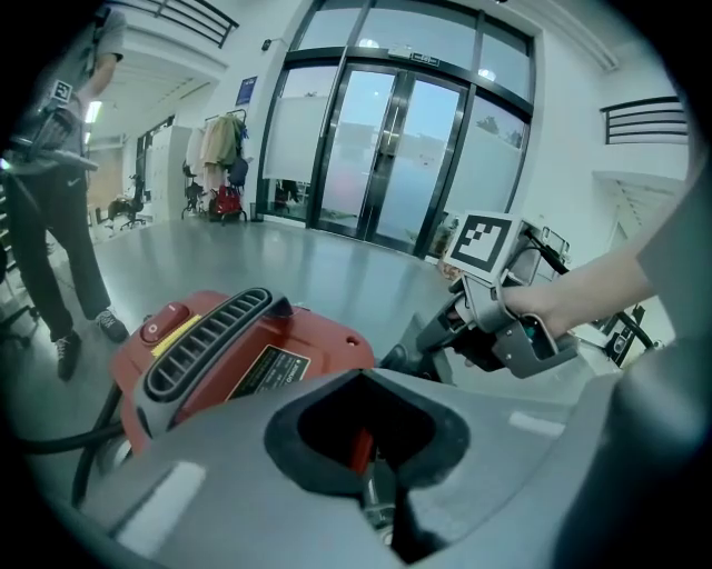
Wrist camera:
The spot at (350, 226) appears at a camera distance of 85 inches.
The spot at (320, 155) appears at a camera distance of 69 inches.
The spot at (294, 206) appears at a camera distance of 87 inches.
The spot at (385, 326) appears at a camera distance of 32 inches.
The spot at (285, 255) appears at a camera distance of 52 inches.
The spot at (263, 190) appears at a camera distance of 84 inches.
